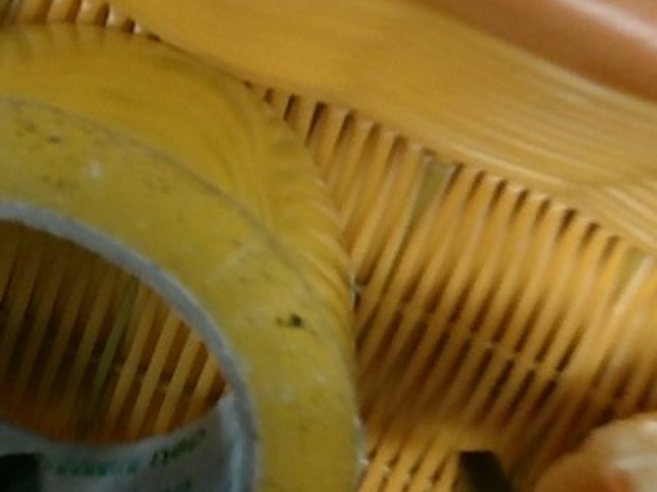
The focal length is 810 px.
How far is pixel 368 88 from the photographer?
13.5 cm

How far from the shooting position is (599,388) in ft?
0.59

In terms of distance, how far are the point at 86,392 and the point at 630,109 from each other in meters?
0.13

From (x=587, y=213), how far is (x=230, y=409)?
0.08 metres

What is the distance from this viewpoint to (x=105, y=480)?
175 mm

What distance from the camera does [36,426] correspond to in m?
0.18

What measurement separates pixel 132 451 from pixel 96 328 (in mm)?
29

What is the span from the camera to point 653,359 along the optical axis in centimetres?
17.6

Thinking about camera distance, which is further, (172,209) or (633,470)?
(633,470)

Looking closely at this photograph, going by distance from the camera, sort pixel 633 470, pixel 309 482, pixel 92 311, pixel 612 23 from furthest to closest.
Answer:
pixel 92 311, pixel 633 470, pixel 309 482, pixel 612 23

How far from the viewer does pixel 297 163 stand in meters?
0.15

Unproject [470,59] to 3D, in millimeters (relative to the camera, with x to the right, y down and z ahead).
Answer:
(19, -25, 108)

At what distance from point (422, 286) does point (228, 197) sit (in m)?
0.07

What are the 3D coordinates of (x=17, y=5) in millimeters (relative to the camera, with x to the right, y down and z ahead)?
(-60, -46, 150)

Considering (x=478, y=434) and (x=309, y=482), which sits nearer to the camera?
(x=309, y=482)

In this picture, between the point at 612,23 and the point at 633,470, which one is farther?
the point at 633,470

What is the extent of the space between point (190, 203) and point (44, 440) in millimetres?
101

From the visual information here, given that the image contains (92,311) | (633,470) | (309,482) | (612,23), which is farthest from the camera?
(92,311)

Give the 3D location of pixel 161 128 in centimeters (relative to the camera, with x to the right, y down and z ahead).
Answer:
(-2.5, -1.8, 12.0)

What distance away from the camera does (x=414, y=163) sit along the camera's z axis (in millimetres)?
161

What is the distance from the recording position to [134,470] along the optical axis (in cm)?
17.6

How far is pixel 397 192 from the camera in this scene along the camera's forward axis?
0.538ft
